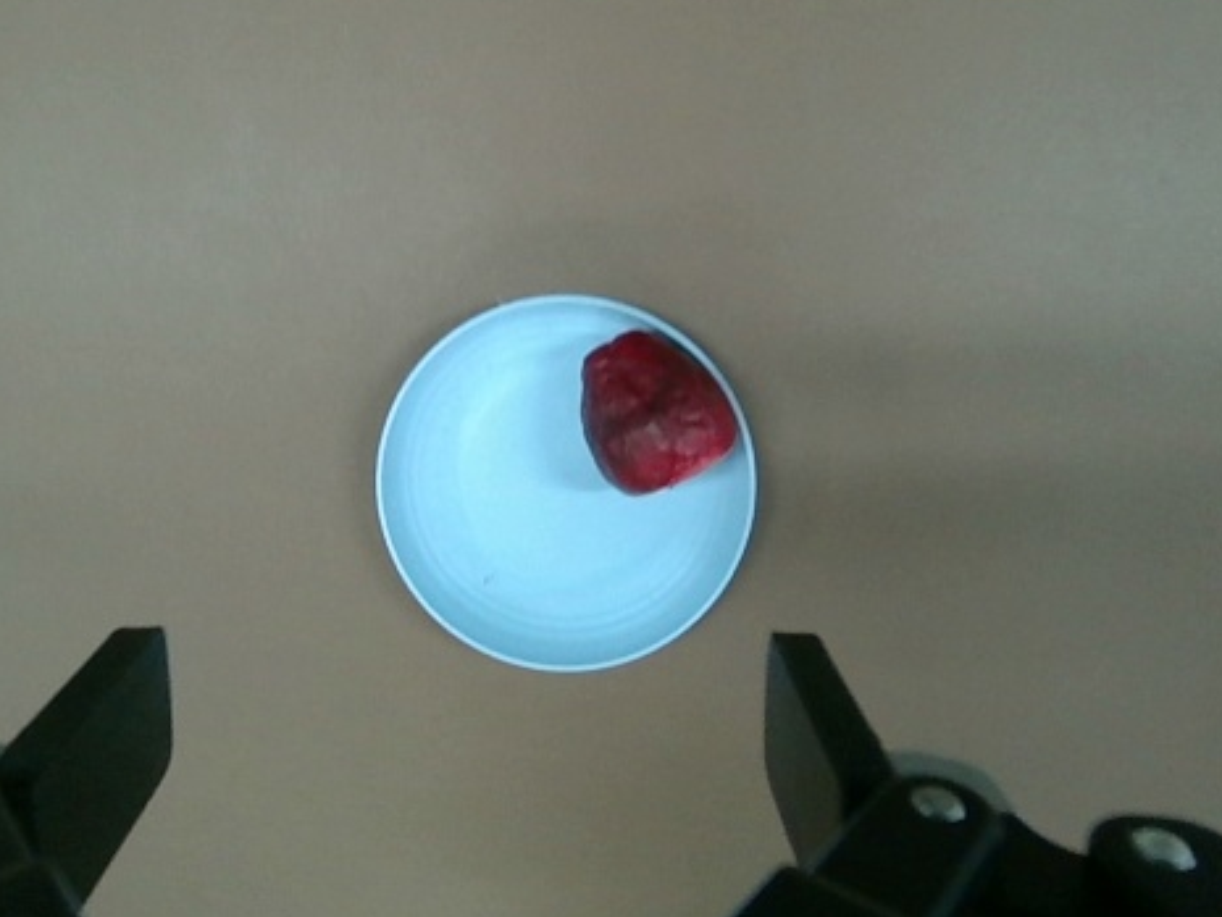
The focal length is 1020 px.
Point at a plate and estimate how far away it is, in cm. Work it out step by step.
Position in the image: (555, 571)
Edge pixels: (377, 483), (755, 483)
Span in the image = 755 - 377 = 378 px
True span ≈ 20.3 cm
Distance from the camera = focal length * true span / span in the image = 1020 * 20.3 / 378 = 54.8 cm
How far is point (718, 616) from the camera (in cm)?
56.2
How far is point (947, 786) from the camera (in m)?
0.106
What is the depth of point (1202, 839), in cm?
9.6
